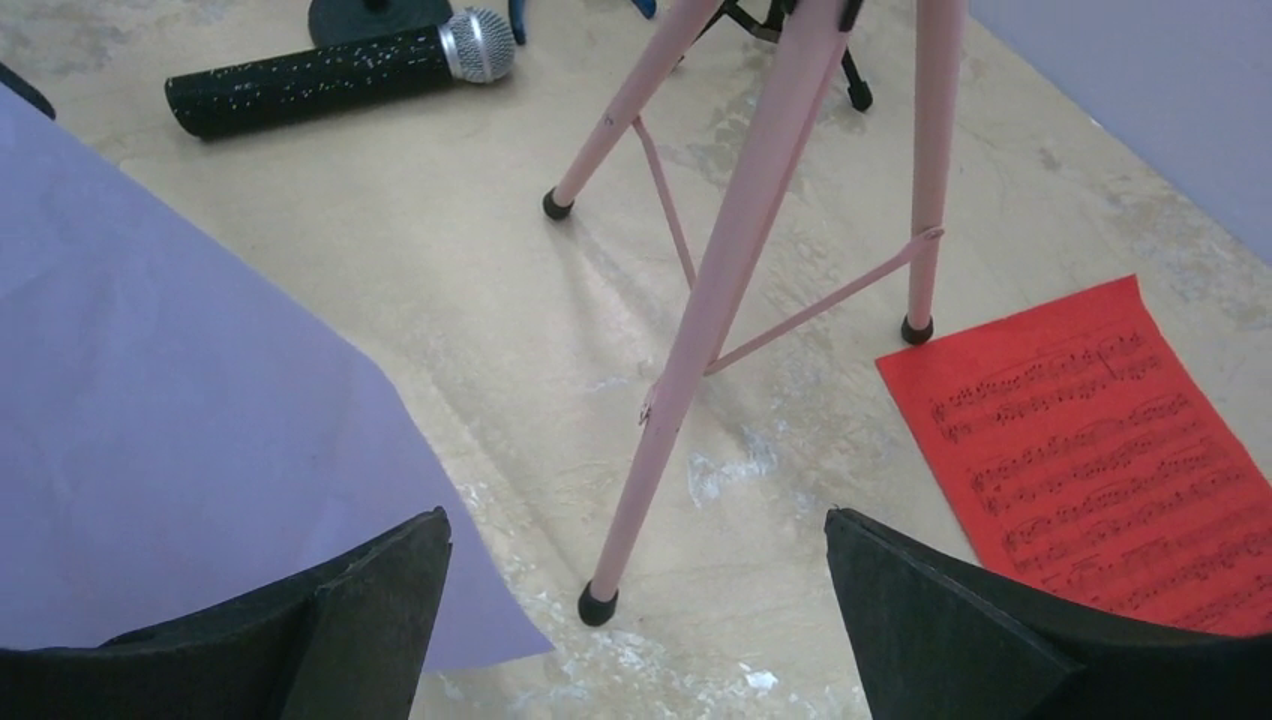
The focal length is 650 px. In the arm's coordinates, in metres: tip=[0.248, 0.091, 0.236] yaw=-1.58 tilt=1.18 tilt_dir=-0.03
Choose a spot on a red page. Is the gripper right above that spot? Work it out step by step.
Red page: at (1097, 473)
Where the gripper would land: (612, 613)
Offset right in the picture ≈ 0.303 m
Offset up in the picture ≈ 0.084 m
Picture right, in the arm's axes = (cos(yaw), sin(yaw)) = (cos(-1.58), sin(-1.58)) = (-0.009, -1.000)
Picture up, in the arm's axes = (-sin(yaw), cos(yaw)) = (1.000, -0.009)
Move = offset right * picture right + offset up * picture up = 0.303 * (-0.009, -1.000) + 0.084 * (1.000, -0.009) = (0.081, -0.304) m
Goal = tip + move = (0.248, 0.091) + (0.081, -0.304) = (0.329, -0.213) m
Distance to move = sqrt(0.081^2 + (-0.304)^2) = 0.315 m
Lined up (within 0.02 m)? 0.315 >= 0.02, so no
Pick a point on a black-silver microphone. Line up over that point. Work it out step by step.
Black-silver microphone: at (276, 90)
Where the gripper would land: (612, 613)
Offset right in the picture ≈ -0.237 m
Offset up in the picture ≈ 0.333 m
Picture right, in the arm's axes = (cos(yaw), sin(yaw)) = (cos(-1.58), sin(-1.58)) = (-0.009, -1.000)
Picture up, in the arm's axes = (-sin(yaw), cos(yaw)) = (1.000, -0.009)
Move = offset right * picture right + offset up * picture up = -0.237 * (-0.009, -1.000) + 0.333 * (1.000, -0.009) = (0.335, 0.234) m
Goal = tip + move = (0.248, 0.091) + (0.335, 0.234) = (0.583, 0.325) m
Distance to move = sqrt(0.335^2 + 0.234^2) = 0.409 m
Lined up before the move (within 0.02 m)? 0.409 >= 0.02, so no
